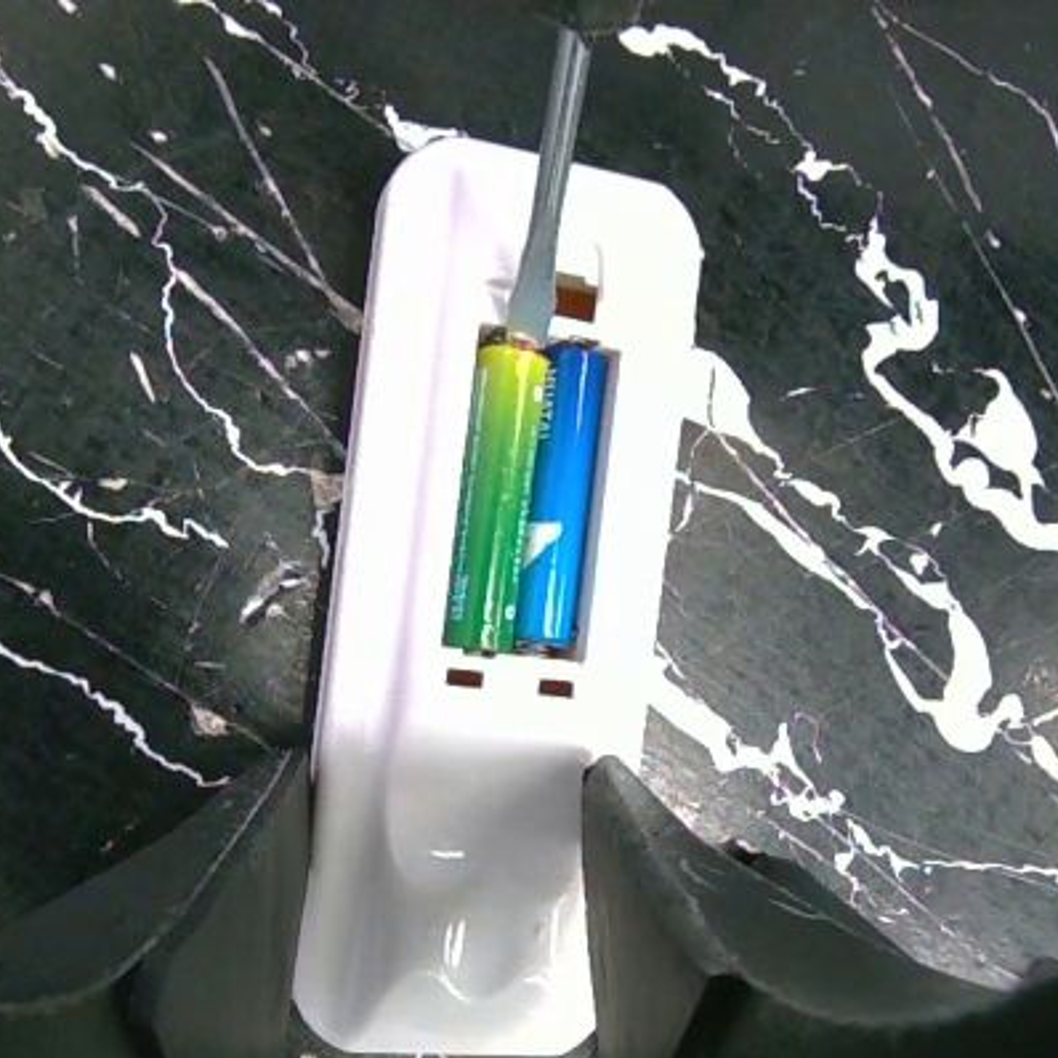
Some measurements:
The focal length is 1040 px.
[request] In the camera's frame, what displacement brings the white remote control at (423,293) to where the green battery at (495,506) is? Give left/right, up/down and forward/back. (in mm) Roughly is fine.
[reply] right: 10 millimetres, down: 29 millimetres, forward: 1 millimetre
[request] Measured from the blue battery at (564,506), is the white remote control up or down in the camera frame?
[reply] up
